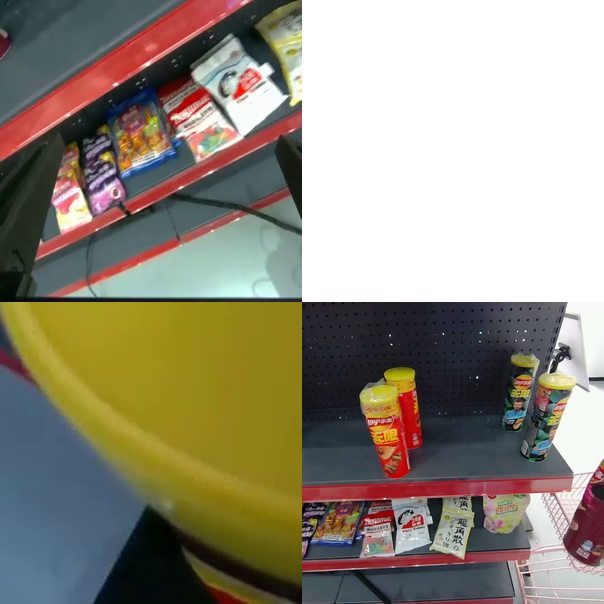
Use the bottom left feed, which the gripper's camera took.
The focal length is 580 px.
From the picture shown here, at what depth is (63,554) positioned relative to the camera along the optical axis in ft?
4.316

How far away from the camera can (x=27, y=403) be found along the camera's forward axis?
1.464m

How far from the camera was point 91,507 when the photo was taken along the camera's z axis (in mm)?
1322

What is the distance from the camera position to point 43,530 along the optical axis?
135.0cm
